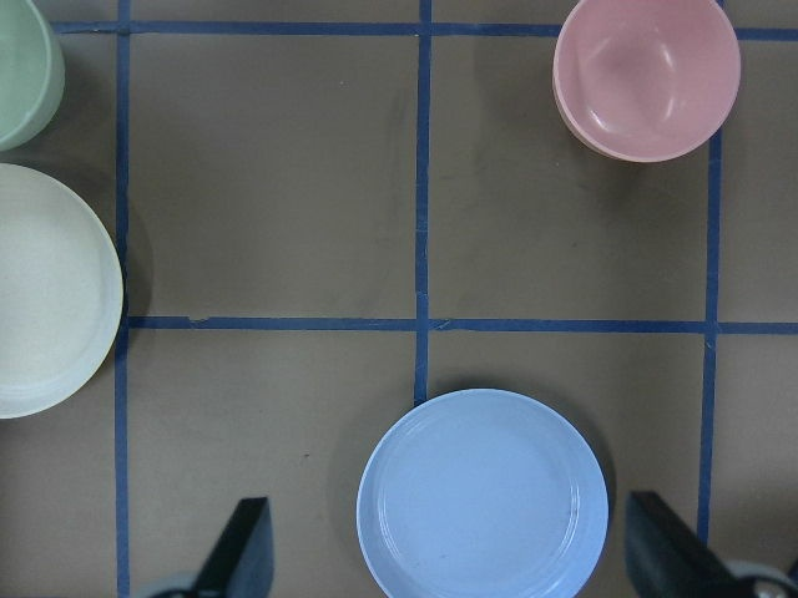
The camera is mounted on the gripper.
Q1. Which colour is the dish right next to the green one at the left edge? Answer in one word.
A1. White

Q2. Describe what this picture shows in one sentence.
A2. A robot gripper's two dark fingers are seen from above a brownish-grey surface marked with a grid of blue lines, with a light blue plate, a white plate, and pink and green bowl-like dishes on it.

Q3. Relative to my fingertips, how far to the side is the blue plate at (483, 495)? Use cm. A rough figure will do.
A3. right by 5 cm

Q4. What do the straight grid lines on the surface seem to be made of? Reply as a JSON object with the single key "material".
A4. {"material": "tape"}

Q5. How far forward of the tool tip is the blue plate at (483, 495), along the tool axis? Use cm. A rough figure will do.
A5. 31 cm

